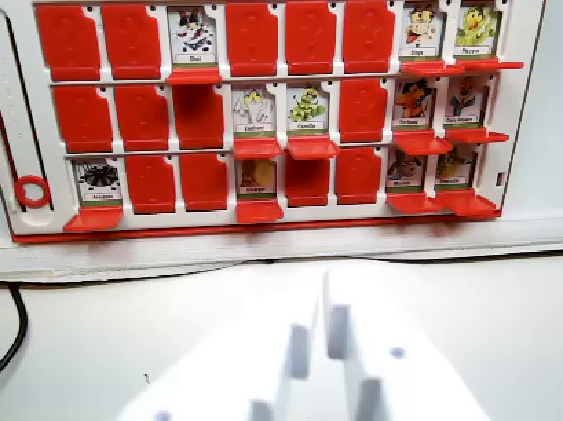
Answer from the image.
distance from camera to the seventh card located at (421, 30), in centimeters?
27.3
distance from camera to the surface at (77, 405), in centimeters?
26.2
distance from camera to the surface at (562, 249), in centimeters?
33.1
